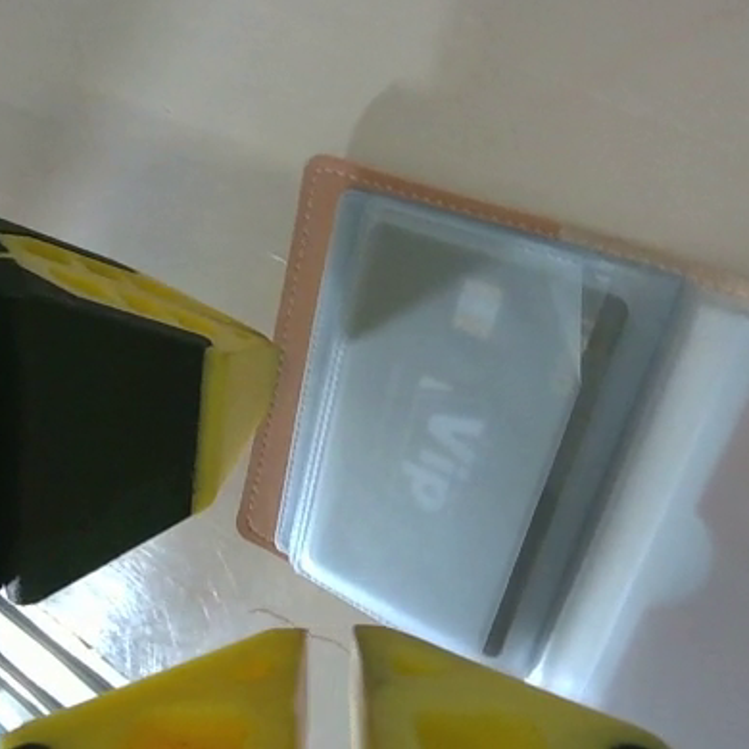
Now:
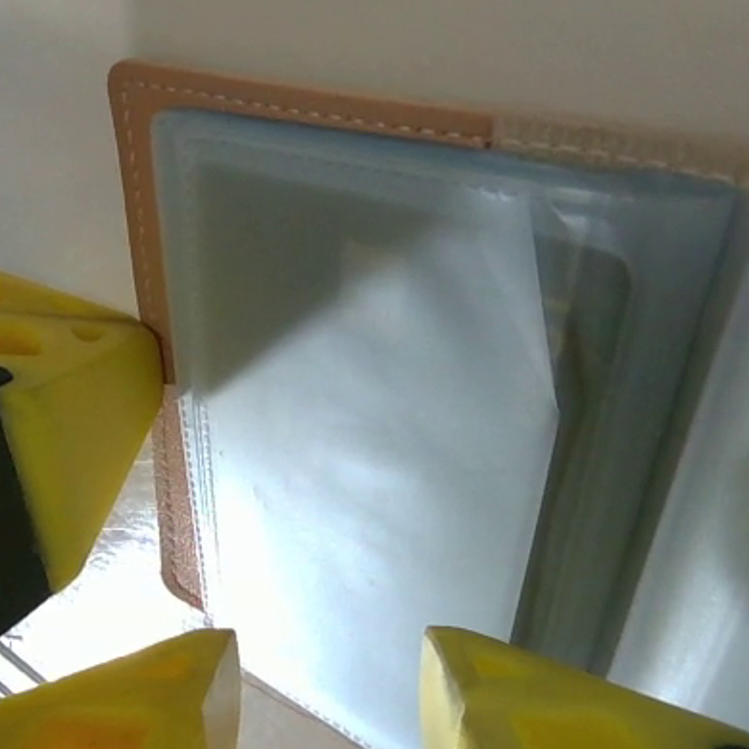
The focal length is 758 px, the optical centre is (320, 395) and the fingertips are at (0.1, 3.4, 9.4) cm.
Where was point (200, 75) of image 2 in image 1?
[376, 172]
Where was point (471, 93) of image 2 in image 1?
[549, 210]
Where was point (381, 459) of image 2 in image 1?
[461, 411]
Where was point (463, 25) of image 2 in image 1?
[549, 175]
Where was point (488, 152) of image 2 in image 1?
[556, 242]
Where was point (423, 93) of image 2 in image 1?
[521, 205]
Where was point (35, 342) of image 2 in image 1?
[213, 330]
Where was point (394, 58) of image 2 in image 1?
[505, 185]
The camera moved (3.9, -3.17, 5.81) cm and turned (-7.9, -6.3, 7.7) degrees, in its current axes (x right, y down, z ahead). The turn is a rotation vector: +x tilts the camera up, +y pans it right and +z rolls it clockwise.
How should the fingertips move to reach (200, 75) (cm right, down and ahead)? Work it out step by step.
Match in image 1: (376, 172)
Lens distortion: small
With the camera's turn undone = (376, 172) rotated by (7.9, 6.3, -7.7) degrees = (426, 38)
Shift in x = 426 - 200 = 226 px
Pixels from centre = 426 - 320 = 106 px
Depth = (focal length × move right - pixels from centre × move ahead) / shift = (758 × 3.9 - 106 × 5.81) / 226 = (2956.2 - 615.86) / 226 = 2340.34 / 226 = 10.4 cm
Right of the camera = (x - centre x) × depth / focal length = (200 - 320) × 10.4 / 758 = -1.6 cm
Down from the camera = (y - centre y) × depth / focal length = (75 - 395) × 10.4 / 758 = -4.4 cm
Offset = (right, down, depth) - fingertips = (-1.6, -4.4, 10.4) - (0.1, 3.4, 9.4) = (-1.7, -7.8, 1.0) cm
Is that point where the fingertips would close? no
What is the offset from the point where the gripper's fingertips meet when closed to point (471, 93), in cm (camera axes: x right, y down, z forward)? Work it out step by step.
Match in image 1: (549, 210)
Lens distortion: small
With the camera's turn undone = (549, 210) rotated by (7.9, 6.3, -7.7) degrees = (620, 47)
Shift in x = 620 - 471 = 149 px
Pixels from centre = 620 - 320 = 300 px
Depth = (focal length × move right - pixels from centre × move ahead) / shift = (758 × 3.9 - 300 × 5.81) / 149 = (2956.2 - 1743) / 149 = 1213.2 / 149 = 8.1 cm
Right of the camera = (x - centre x) × depth / focal length = (471 - 320) × 8.1 / 758 = 1.6 cm
Down from the camera = (y - centre y) × depth / focal length = (93 - 395) × 8.1 / 758 = -3.2 cm
Offset = (right, down, depth) - fingertips = (1.6, -3.2, 8.1) - (0.1, 3.4, 9.4) = (1.5, -6.6, -1.3) cm
Is that point where the fingertips would close? no
